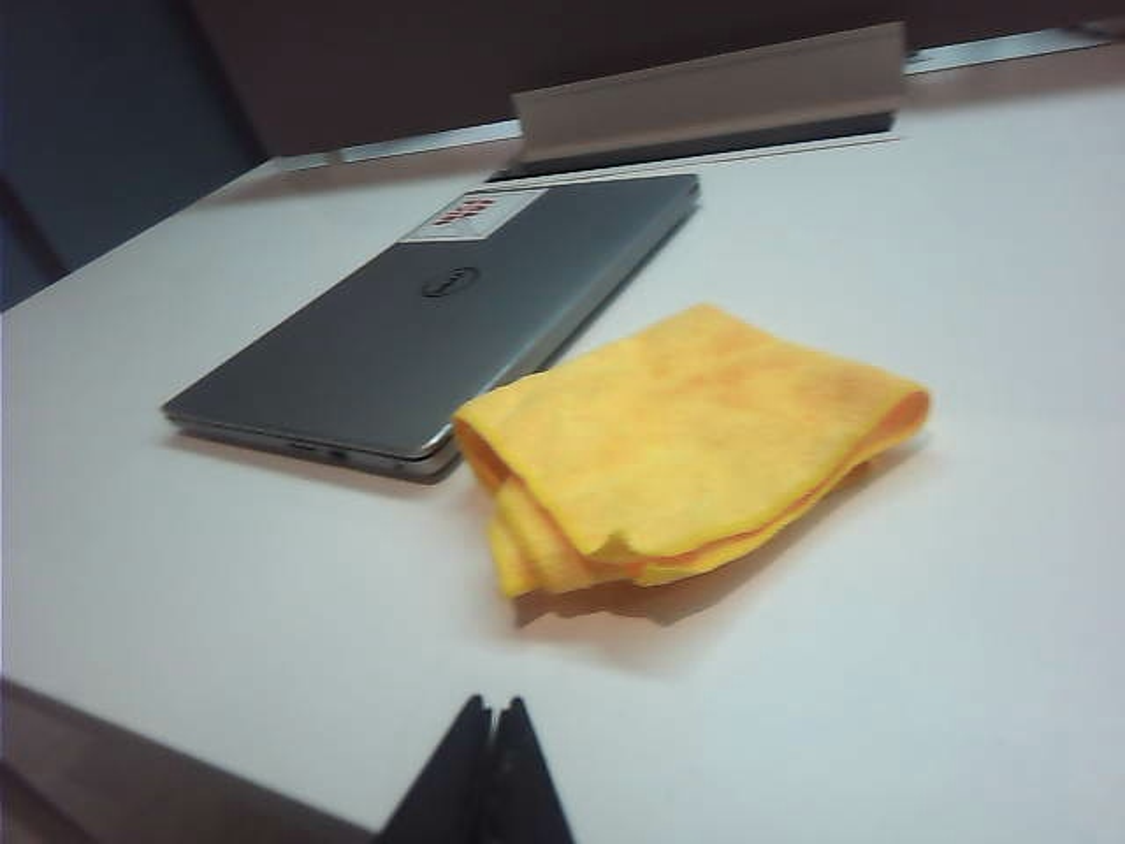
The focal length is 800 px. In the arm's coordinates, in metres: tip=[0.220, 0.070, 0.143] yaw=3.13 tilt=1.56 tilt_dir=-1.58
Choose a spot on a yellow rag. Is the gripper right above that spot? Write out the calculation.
Yellow rag: pixel (645, 461)
Spot straight below the gripper: below the image
Gap right in the image ≈ 0.009 m
Gap up in the image ≈ 0.196 m
Image right, in the arm's axes = (cos(yaw), sin(yaw)) = (cos(3.13), sin(3.13)) = (-1.000, 0.012)
Image up, in the arm's axes = (-sin(yaw), cos(yaw)) = (-0.012, -1.000)
Move = gap right × image right + gap up × image up = 0.009 × (-1.000, 0.012) + 0.196 × (-0.012, -1.000) = (-0.011, -0.196) m
Target = tip + move = (0.220, 0.070) + (-0.011, -0.196) = (0.209, -0.126) m
Distance to move = √((-0.011)² + (-0.196)²) = 0.196 m
Lined up (within 0.02 m)? 0.196 ≥ 0.02, so no
